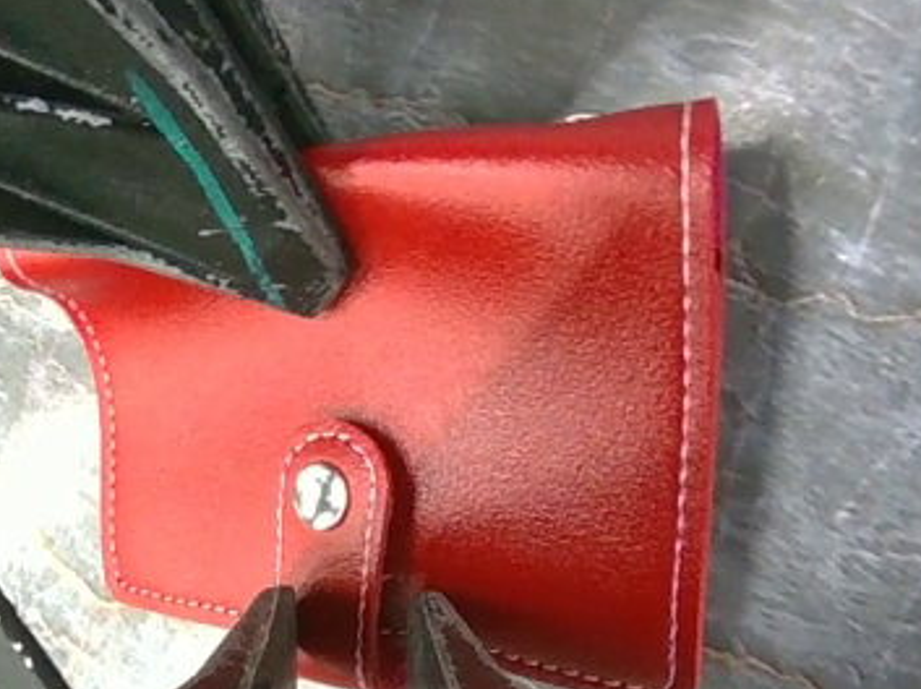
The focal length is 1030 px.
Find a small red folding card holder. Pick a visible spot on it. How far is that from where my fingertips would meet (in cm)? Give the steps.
Where the fingertips would meet: at (346, 612), depth: about 14.9 cm
Small red folding card holder: at (502, 403), depth: about 13.3 cm
Ahead = object depth - fingertip depth = 13.3 - 14.9 = -1.6 cm
Right of the fingertips: about 2.0 cm
Down from the fingertips: about -2.9 cm
Straight-line distance = sqrt(ahead^2 + right^2 + down^2) = sqrt((-1.6)^2 + 2.0^2 + (-2.9)^2) = 3.9 cm
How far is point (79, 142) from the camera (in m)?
0.122
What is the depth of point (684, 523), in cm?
12.4
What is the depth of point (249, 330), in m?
0.153
